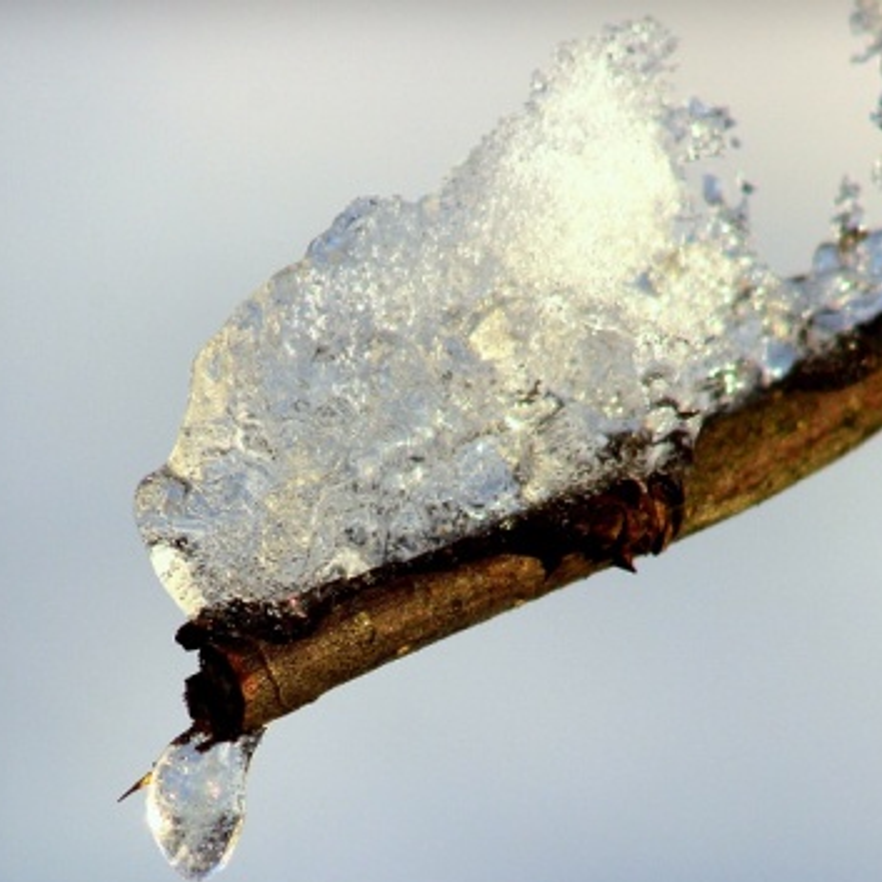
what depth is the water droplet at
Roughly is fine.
3 inches
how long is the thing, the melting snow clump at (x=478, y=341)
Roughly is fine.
1 inch
